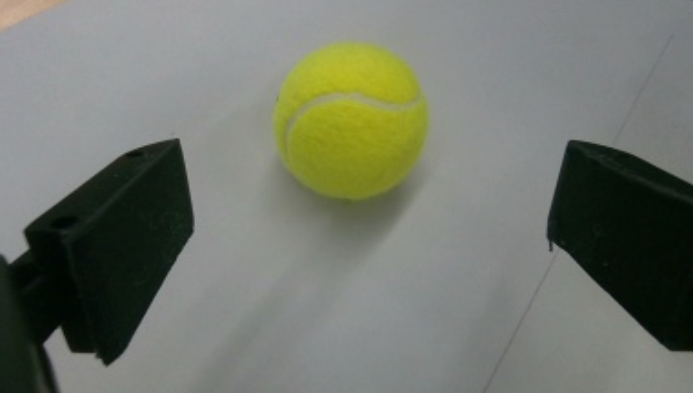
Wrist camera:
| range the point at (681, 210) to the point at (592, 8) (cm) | 31 |
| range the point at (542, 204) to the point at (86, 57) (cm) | 26 |
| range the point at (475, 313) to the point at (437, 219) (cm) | 5 |
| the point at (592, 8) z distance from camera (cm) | 29 |
